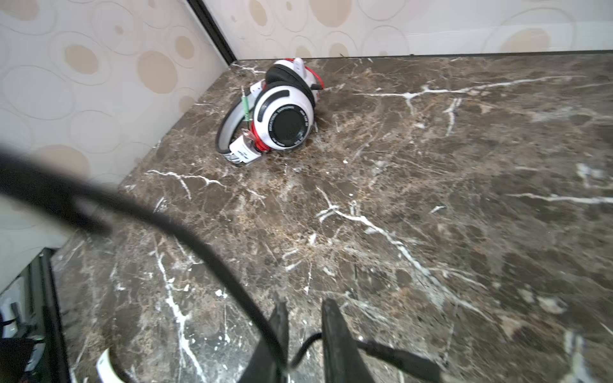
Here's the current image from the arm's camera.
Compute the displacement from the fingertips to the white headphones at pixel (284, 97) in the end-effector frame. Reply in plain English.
That's 0.028 m left, 0.057 m up and 0.281 m forward.
